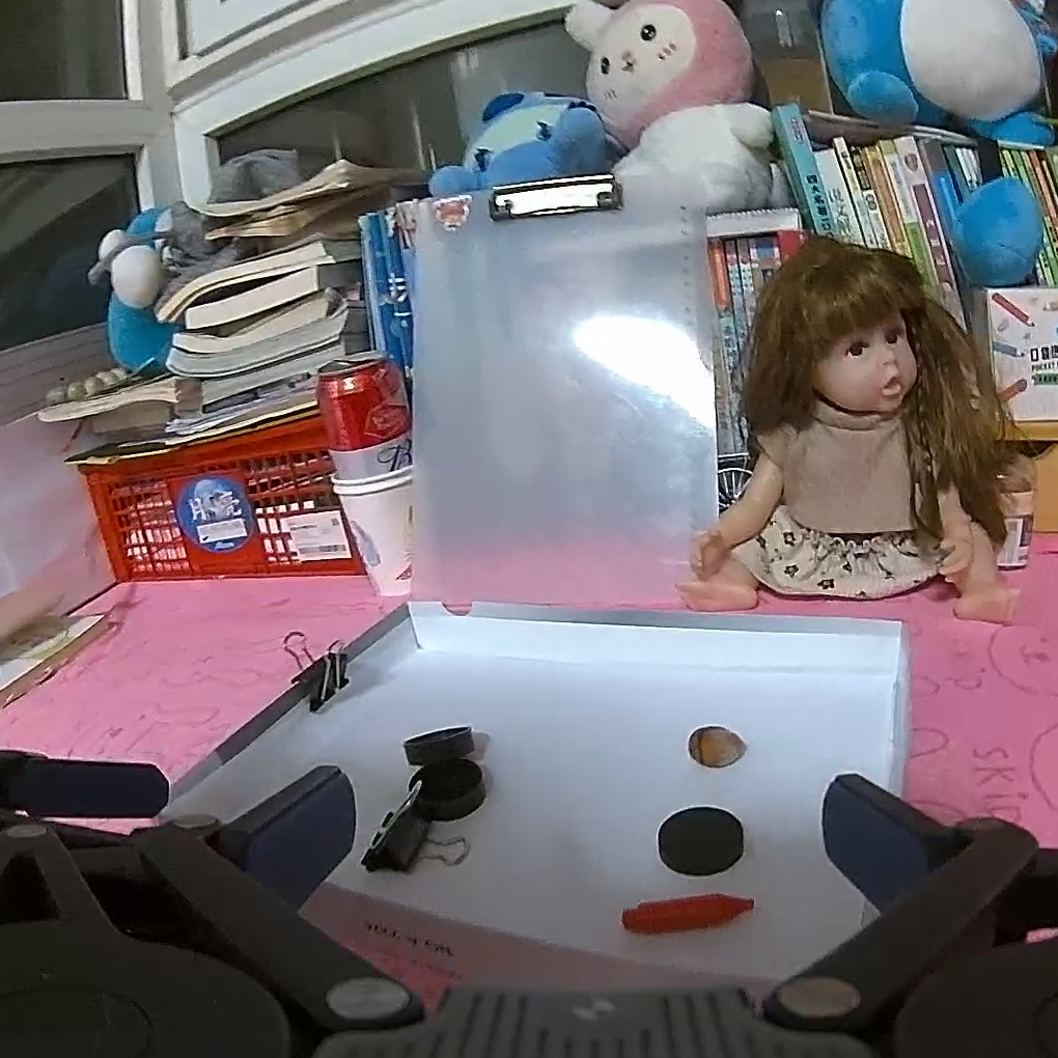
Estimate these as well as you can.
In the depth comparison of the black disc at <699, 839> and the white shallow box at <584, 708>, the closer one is the black disc.
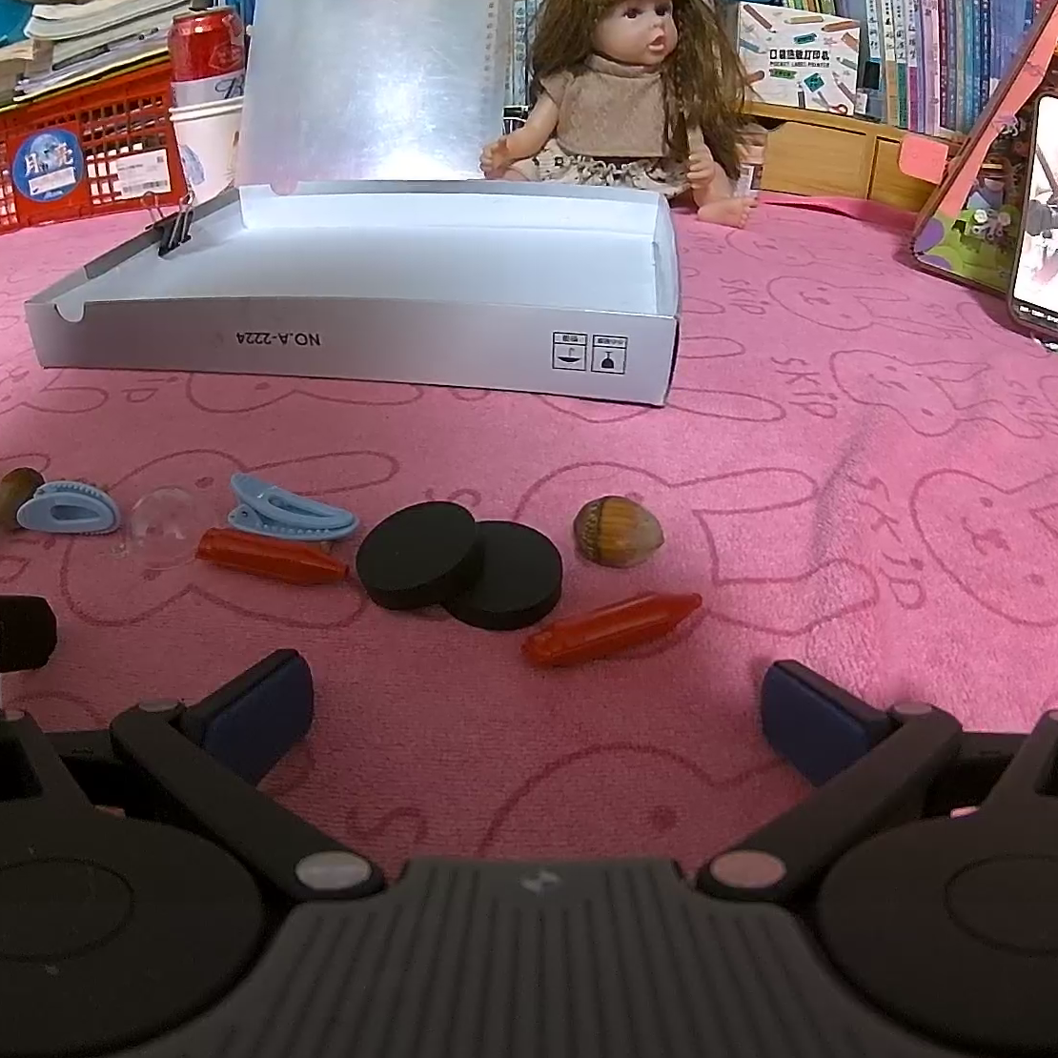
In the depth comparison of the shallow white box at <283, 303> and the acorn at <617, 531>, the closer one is the acorn.
